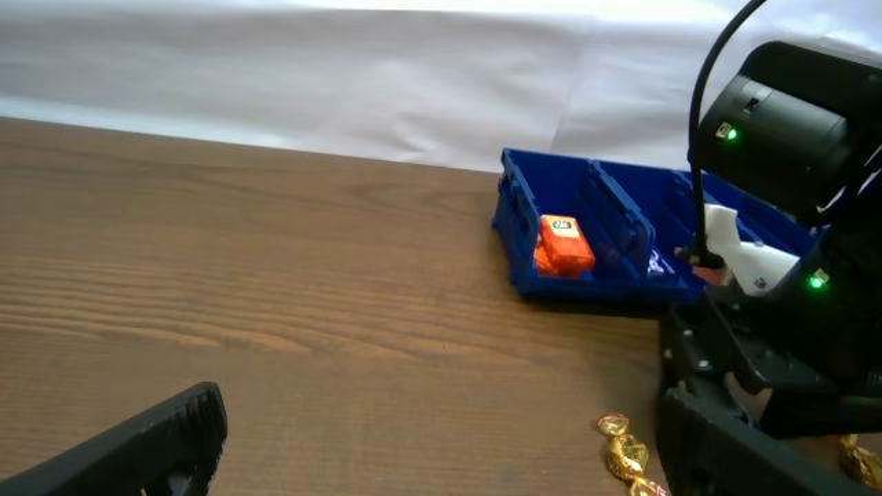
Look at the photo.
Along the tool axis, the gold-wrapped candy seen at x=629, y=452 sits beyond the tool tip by 13 centimeters.
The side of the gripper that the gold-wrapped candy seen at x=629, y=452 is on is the right.
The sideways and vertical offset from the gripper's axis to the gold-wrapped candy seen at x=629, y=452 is 12 centimeters to the right and 17 centimeters down.
